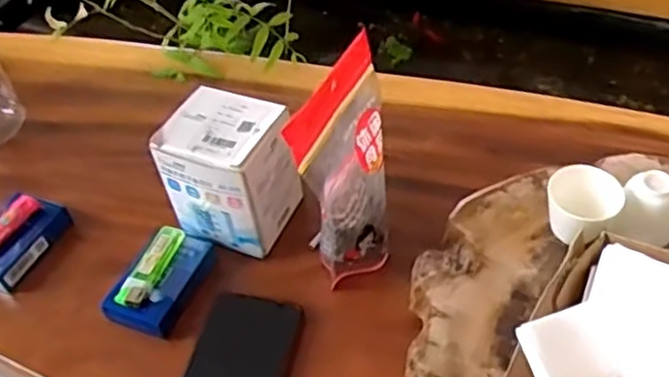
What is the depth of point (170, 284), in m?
0.562
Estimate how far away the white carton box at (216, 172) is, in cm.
60.6
